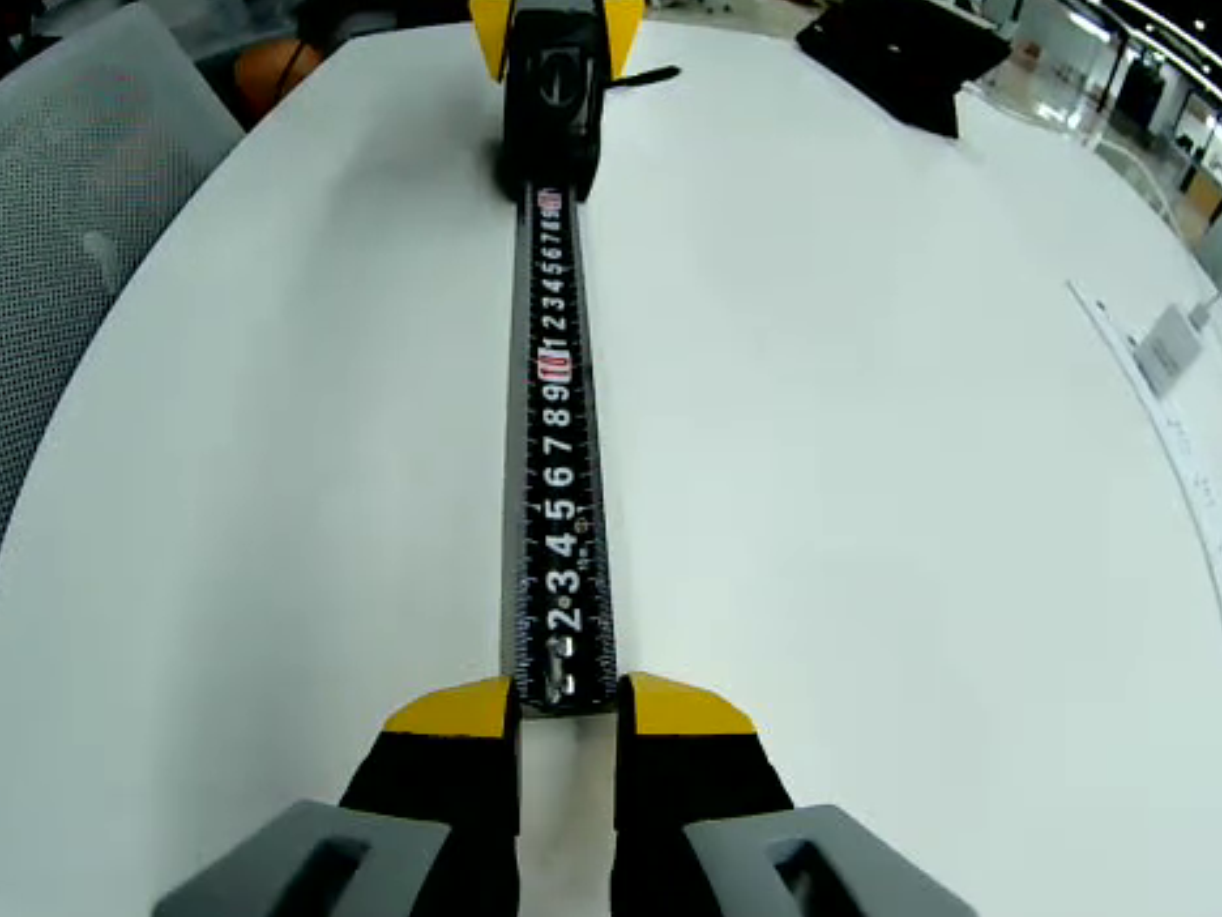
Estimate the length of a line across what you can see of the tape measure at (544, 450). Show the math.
Physical size: about 2.3 cm
Opposite edges: (516, 453), (596, 446)
Size in pixels = sqrt((596 - 516)^2 + (453 - 446)^2) = 80 px
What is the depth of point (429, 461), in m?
0.171
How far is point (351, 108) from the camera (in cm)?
34.7
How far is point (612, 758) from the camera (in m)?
0.119
